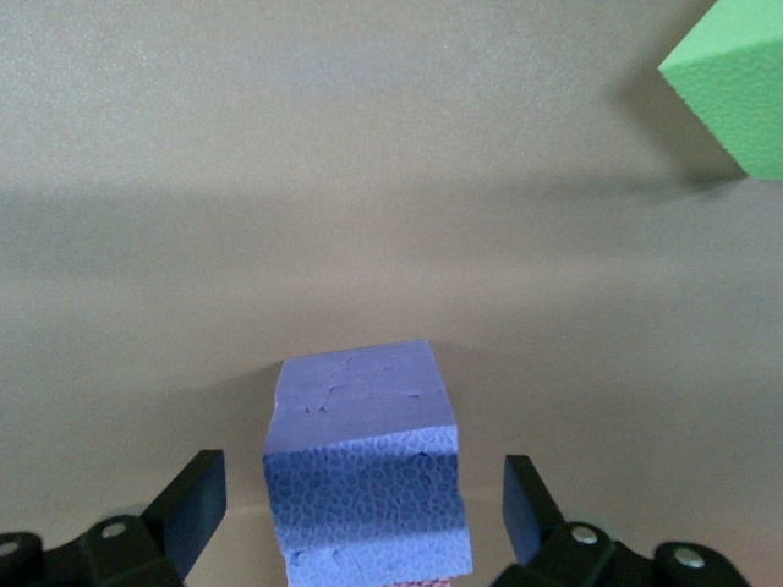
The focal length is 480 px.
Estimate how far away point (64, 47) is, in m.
0.151
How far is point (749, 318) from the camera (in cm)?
20.1
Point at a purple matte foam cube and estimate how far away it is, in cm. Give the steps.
Location: (360, 449)
Edges: (267, 480), (456, 456)
Span in the image = sqrt((456 - 267)^2 + (480 - 456)^2) = 191 px
True span ≈ 5.3 cm
Distance from the camera = focal length * true span / span in the image = 480 * 5.3 / 191 = 13.3 cm
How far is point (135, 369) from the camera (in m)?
0.187
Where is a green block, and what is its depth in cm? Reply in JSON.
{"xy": [724, 67], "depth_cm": 14.2}
